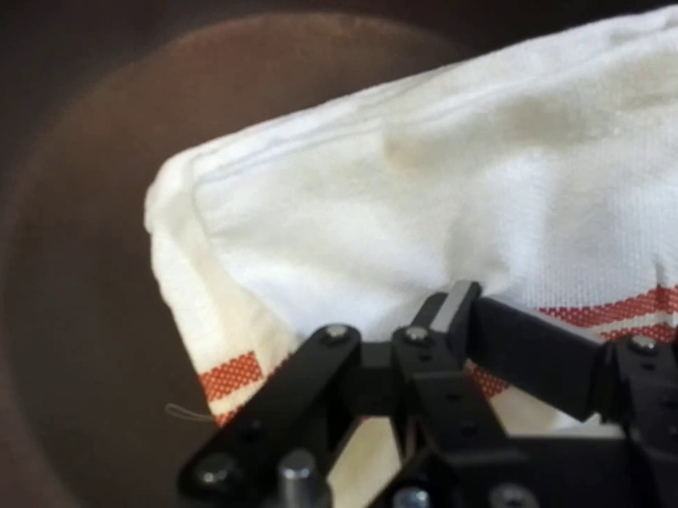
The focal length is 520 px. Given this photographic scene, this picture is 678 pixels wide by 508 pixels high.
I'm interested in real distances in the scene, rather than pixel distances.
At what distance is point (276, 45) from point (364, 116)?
0.123 feet

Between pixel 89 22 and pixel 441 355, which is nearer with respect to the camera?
pixel 441 355

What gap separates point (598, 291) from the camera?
0.478 feet

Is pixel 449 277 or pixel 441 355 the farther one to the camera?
pixel 449 277

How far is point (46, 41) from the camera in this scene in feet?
0.532

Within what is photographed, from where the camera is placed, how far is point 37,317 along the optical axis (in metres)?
0.192

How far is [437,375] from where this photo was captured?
10.0 cm

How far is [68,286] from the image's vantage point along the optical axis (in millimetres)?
188

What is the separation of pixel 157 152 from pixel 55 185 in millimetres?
37

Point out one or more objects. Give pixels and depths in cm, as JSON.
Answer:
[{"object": "towel", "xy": [484, 176], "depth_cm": 14.9}]

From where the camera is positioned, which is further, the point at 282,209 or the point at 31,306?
the point at 31,306

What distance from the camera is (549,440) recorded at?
8.9 centimetres

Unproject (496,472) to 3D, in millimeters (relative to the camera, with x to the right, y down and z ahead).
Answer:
(23, 32, 74)

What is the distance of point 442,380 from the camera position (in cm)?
9.9

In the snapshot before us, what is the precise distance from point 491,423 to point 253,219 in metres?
0.097

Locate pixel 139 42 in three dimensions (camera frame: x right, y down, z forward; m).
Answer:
(-0.062, -0.066, 0.166)

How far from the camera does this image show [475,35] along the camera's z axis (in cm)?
15.8

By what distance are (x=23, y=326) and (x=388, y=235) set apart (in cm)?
13.7
